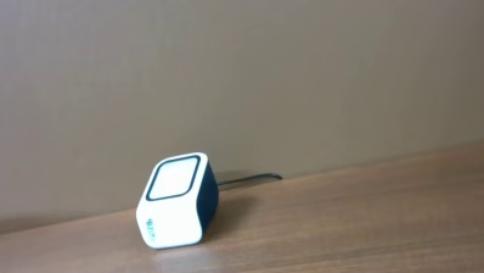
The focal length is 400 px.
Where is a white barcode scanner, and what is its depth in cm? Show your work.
Position in the image: (178, 202)
Endpoints: (138, 207), (217, 194)
Span in pixels = √((217 − 138)² + (207 − 194)²) = 80 px
Actual span ≈ 11.0 cm
Distance = focal length × actual span ÷ span in pixels = 400 × 11.0 ÷ 80 = 55.0 cm
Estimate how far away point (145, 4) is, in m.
0.542
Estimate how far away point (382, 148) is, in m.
0.611
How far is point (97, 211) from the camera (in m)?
0.710
